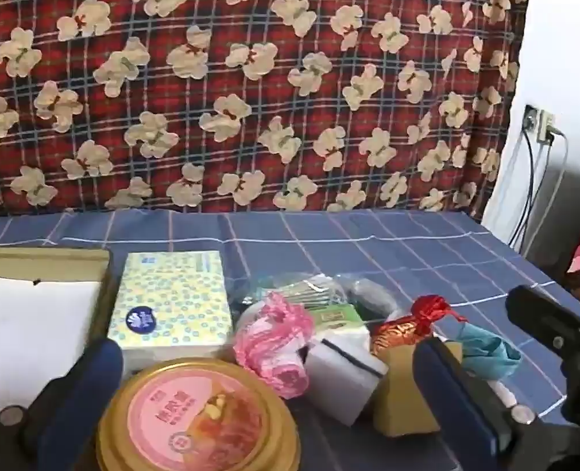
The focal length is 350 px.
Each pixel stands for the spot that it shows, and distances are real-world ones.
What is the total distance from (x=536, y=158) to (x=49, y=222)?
1.109 metres

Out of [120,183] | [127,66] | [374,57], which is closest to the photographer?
[127,66]

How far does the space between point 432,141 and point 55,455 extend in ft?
2.360

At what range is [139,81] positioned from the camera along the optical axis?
409 millimetres

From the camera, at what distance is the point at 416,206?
0.702 meters

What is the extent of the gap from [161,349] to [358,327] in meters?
0.151

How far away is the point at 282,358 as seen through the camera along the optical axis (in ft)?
0.736

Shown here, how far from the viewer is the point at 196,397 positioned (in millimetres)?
182

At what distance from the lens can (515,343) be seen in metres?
0.344

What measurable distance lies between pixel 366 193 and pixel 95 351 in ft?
1.989

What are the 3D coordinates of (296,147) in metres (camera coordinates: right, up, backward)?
(0.011, 0.143, -0.562)

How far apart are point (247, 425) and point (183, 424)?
0.035 metres

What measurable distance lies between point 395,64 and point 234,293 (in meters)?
0.472

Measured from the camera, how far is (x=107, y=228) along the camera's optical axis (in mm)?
445

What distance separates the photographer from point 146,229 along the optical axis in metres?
0.461

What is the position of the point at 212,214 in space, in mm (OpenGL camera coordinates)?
(-120, 32, -539)

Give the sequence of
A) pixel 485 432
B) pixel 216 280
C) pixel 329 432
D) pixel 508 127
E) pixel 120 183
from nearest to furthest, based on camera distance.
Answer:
pixel 485 432
pixel 329 432
pixel 216 280
pixel 120 183
pixel 508 127

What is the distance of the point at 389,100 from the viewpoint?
1.878 feet

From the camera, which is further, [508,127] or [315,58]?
[508,127]

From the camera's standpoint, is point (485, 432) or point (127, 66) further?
point (127, 66)

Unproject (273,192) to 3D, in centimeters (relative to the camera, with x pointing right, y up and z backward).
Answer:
(-2.7, 7.2, -58.8)

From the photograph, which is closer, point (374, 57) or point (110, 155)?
point (110, 155)

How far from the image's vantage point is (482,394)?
76mm
